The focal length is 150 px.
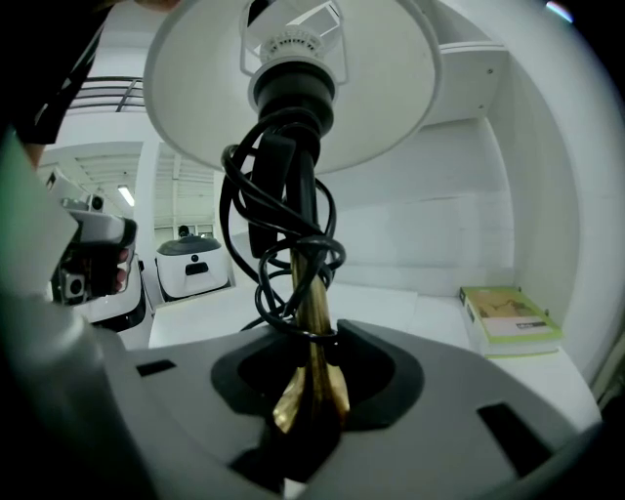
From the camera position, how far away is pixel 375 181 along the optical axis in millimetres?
431

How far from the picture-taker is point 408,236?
1.276ft

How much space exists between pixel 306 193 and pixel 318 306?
75 millimetres

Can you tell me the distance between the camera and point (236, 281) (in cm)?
63.7

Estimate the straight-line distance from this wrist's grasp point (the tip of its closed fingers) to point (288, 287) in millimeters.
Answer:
436

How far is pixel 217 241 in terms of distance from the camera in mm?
1105

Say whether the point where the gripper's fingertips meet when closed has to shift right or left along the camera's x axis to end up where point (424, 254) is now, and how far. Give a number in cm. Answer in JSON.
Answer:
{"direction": "right", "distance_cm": 32.1}

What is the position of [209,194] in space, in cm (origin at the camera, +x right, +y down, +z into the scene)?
(-320.2, -159.3, 380.0)

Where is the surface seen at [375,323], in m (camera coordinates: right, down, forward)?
(0.127, 0.160, 0.273)

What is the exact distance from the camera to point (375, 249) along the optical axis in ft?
1.493

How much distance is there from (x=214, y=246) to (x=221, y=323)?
918 millimetres

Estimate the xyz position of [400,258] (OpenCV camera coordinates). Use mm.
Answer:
(262, 34, 407)

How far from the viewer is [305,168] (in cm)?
9.4

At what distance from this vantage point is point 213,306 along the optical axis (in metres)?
0.438

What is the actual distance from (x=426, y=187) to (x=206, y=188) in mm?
4543

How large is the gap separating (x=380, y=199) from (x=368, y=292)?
0.291 meters

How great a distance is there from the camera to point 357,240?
0.492 meters

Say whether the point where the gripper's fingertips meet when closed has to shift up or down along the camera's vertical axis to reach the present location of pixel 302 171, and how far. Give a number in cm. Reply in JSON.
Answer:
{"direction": "up", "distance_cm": 10.4}

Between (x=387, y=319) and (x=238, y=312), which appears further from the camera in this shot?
(x=238, y=312)

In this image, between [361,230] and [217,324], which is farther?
[361,230]

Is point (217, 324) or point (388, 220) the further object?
point (388, 220)

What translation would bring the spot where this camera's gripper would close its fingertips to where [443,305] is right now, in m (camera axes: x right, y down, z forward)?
(0.325, 0.090, 0.171)

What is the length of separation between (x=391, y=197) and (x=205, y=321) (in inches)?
25.91

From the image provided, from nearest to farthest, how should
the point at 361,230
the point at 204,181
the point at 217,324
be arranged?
1. the point at 217,324
2. the point at 361,230
3. the point at 204,181

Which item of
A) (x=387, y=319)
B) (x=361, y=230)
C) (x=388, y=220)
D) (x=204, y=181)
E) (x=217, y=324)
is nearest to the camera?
(x=387, y=319)

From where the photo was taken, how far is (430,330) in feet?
0.710

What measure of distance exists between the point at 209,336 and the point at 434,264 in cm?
61.2
